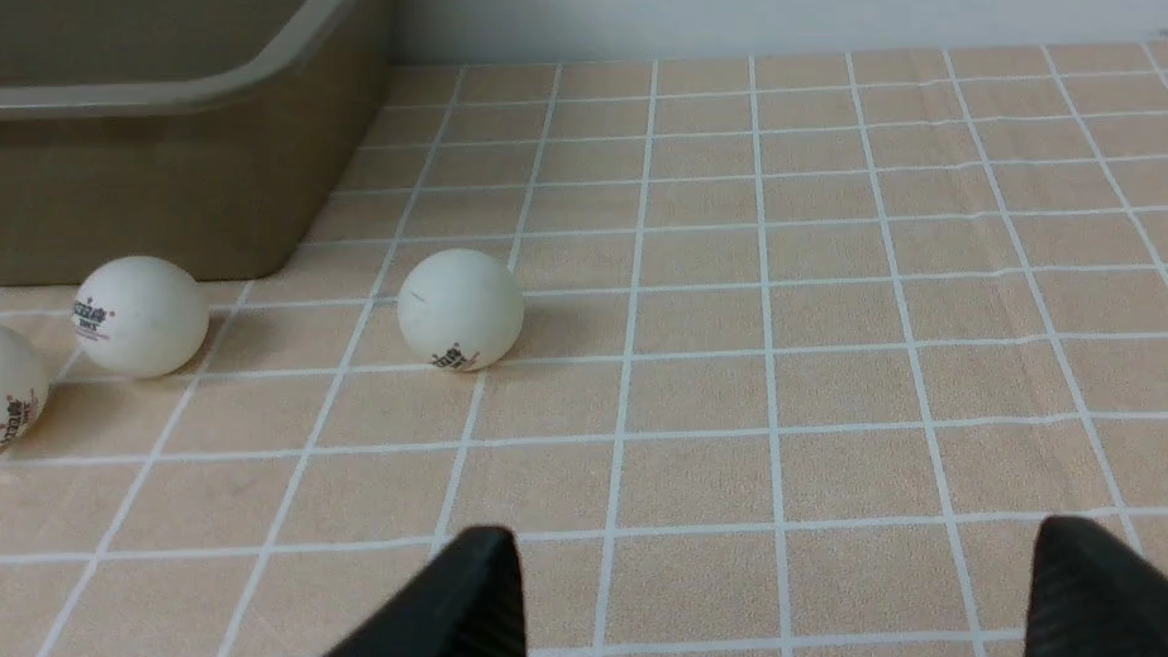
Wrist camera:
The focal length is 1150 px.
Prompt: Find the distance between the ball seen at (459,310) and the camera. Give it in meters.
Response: It's about 0.360 meters away.

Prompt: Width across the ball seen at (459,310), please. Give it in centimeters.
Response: Looks like 4.0 centimeters.

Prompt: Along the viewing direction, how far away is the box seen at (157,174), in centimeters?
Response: Looks like 38.3 centimeters.

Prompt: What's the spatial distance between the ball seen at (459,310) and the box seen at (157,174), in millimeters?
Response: Just about 117 millimeters.

